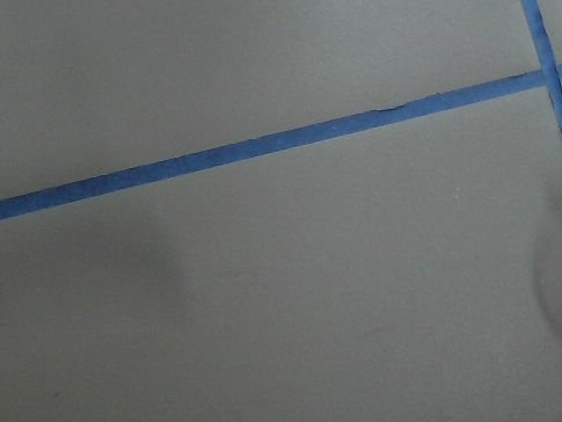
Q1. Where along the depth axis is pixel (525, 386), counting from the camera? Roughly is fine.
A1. ~12 inches

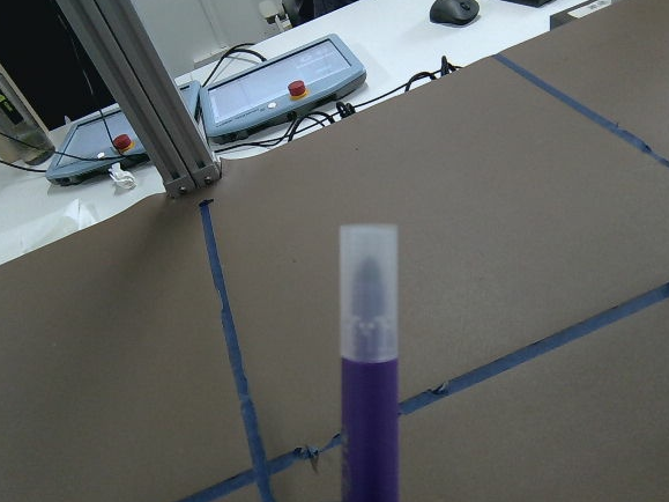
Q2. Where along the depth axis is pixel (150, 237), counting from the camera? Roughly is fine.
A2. ~23 inches

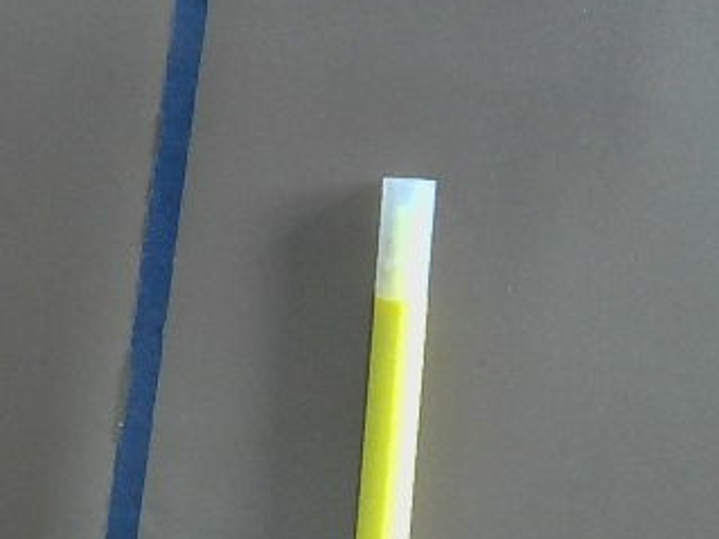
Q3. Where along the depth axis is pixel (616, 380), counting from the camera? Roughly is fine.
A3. ~13 inches

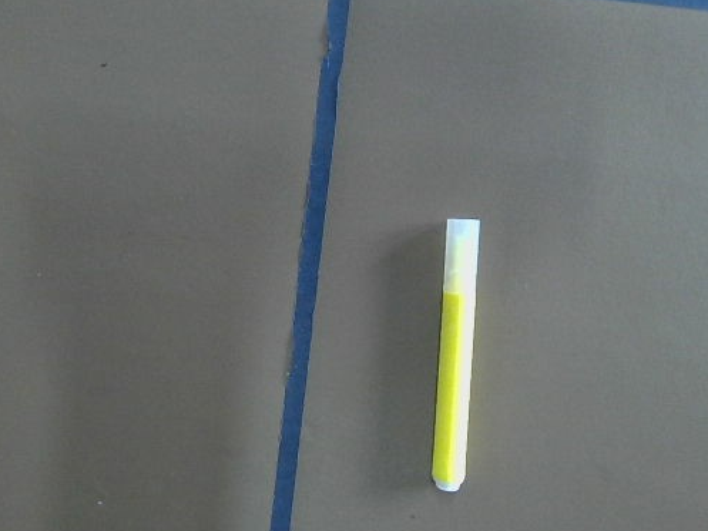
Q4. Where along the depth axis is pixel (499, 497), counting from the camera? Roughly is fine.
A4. ~13 inches

